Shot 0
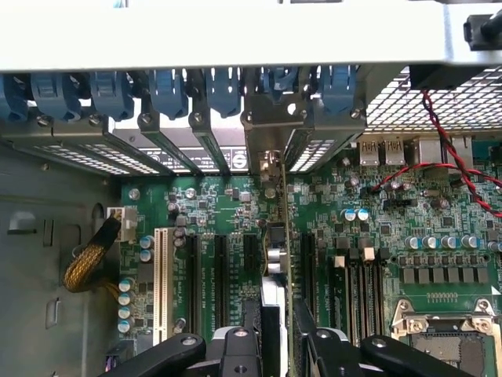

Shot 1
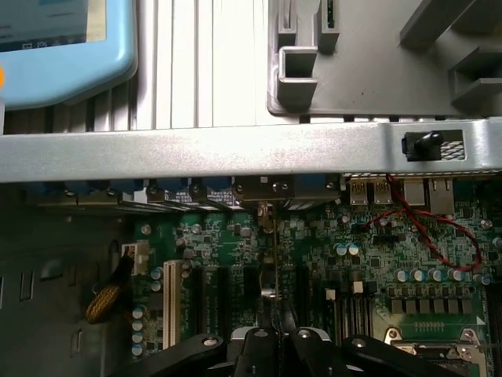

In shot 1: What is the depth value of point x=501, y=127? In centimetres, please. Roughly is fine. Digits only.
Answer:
10
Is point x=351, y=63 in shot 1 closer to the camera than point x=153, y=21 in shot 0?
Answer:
Nope.
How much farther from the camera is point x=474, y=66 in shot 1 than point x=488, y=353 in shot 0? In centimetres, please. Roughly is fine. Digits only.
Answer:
3
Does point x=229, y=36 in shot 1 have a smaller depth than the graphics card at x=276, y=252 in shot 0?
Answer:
Nope.
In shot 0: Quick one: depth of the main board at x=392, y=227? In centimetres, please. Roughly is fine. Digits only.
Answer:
22
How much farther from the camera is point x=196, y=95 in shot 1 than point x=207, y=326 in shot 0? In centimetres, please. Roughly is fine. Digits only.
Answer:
6
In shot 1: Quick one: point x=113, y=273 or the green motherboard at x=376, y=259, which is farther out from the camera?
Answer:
green motherboard at x=376, y=259
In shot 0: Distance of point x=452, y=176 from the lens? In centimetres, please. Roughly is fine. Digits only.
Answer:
22
